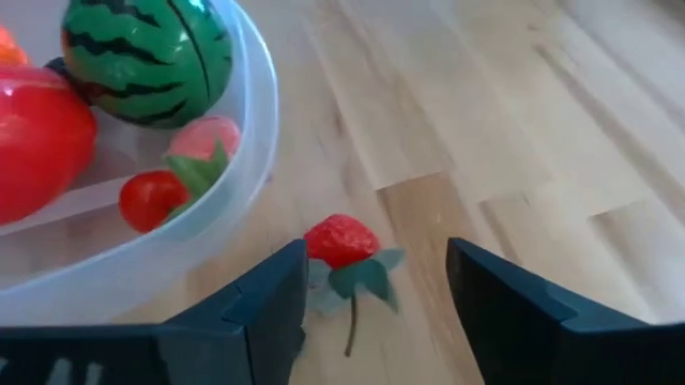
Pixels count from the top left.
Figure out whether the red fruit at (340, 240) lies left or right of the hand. With the gripper as reference, the red fruit at (340, 240) sits to the left.
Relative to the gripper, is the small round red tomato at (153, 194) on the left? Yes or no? yes
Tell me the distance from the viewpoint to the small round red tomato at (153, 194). The z-distance from the camera to the small round red tomato at (153, 194) is 0.127 meters.
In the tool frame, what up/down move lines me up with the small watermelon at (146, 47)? The up/down move of the end effector in its own frame that lines it up with the small watermelon at (146, 47) is 0.061 meters up.
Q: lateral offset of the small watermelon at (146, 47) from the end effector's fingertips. The TCP must translate sideways to align with the small watermelon at (146, 47), by 0.080 meters to the left.
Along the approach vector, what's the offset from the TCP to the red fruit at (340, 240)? Along where the gripper points, the separation between its tips and the red fruit at (340, 240) is 0.014 meters.
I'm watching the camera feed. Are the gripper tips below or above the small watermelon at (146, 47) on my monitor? The gripper tips appear below the small watermelon at (146, 47) in the photo.
